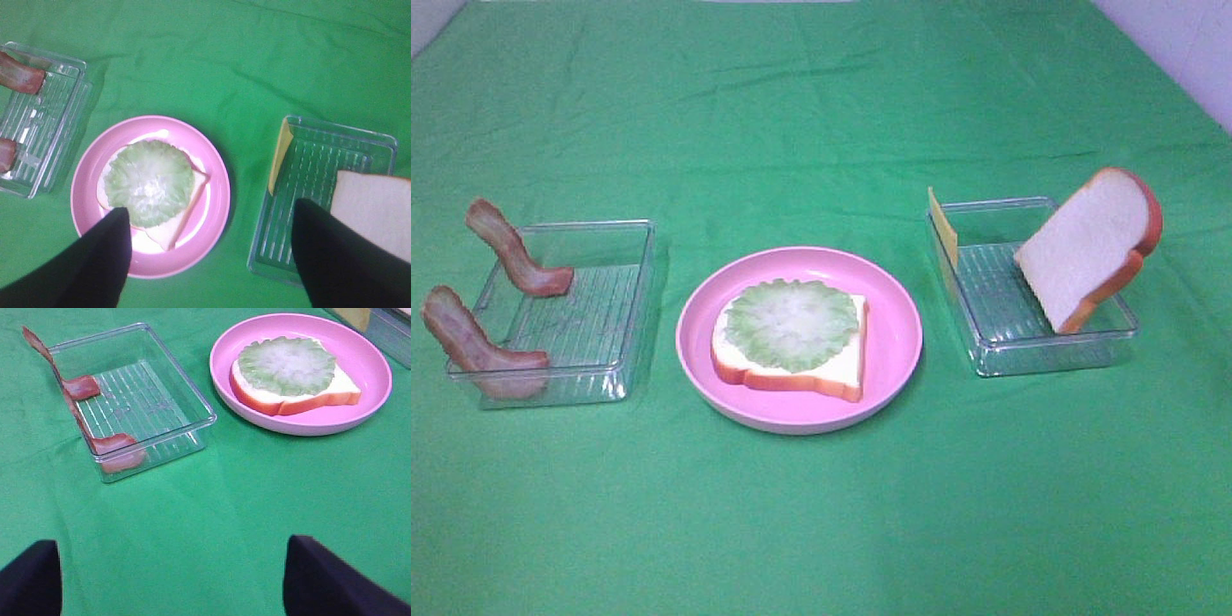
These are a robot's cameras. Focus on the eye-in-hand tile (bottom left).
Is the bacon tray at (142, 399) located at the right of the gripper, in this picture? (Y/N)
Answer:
N
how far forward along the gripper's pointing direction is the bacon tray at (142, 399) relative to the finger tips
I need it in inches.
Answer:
16.3 inches
